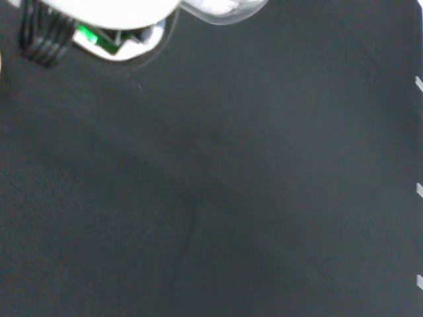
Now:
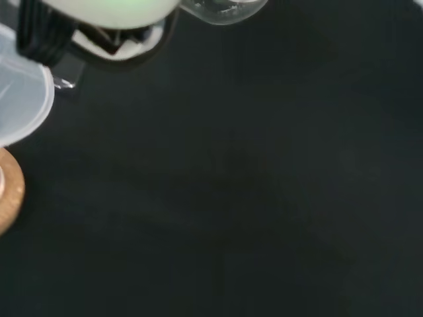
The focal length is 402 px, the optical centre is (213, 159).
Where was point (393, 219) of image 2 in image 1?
[356, 206]
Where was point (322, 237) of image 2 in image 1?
[293, 209]
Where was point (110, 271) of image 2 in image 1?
[78, 195]
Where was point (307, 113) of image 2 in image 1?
[303, 81]
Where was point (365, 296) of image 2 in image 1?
[319, 275]
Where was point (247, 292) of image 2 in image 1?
[215, 248]
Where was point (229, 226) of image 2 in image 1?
[209, 177]
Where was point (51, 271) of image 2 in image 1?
[11, 180]
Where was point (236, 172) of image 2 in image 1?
[227, 123]
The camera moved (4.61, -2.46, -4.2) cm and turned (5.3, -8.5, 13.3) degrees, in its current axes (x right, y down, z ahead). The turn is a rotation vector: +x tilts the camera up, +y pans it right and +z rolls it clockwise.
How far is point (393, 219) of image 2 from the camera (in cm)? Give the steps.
In image 1: (356, 206)
Lens distortion: small
Corrected for the turn = (356, 206) rotated by (-5.3, 8.5, -13.3) degrees = (442, 204)
Disparity in x = 442 - 393 = 49 px
Pixels from centre = 442 - 213 = 229 px
Depth = (focal length * move right - pixels from centre * move ahead) / disparity = (402 * 4.61 - 229 * (-4.2)) / 49 = (1853.22 - (-961.8)) / 49 = 2815.02 / 49 = 57.4 cm
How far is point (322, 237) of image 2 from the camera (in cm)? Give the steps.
In image 1: (293, 209)
Lens distortion: small
Corrected for the turn = (293, 209) rotated by (-5.3, 8.5, -13.3) degrees = (373, 222)
Disparity in x = 373 - 322 = 51 px
Pixels from centre = 373 - 213 = 160 px
Depth = (focal length * move right - pixels from centre * move ahead) / disparity = (402 * 4.61 - 160 * (-4.2)) / 51 = (1853.22 - (-672)) / 51 = 2525.22 / 51 = 49.5 cm
